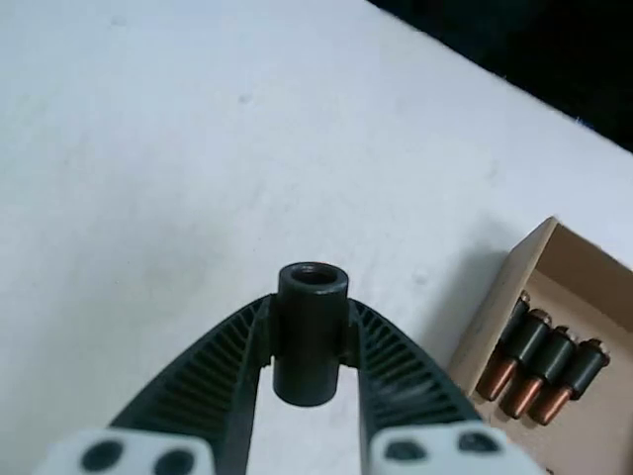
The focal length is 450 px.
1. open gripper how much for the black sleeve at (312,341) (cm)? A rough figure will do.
It's about 2 centimetres across.
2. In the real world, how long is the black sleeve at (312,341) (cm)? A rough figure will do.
It's about 4 centimetres long.
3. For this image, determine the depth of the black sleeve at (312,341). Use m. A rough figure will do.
I'd say 0.13 metres.
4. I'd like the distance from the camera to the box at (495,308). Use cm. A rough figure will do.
It's roughly 29 centimetres from the lens.
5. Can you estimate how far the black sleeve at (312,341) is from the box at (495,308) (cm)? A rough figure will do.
It comes to 20 centimetres.
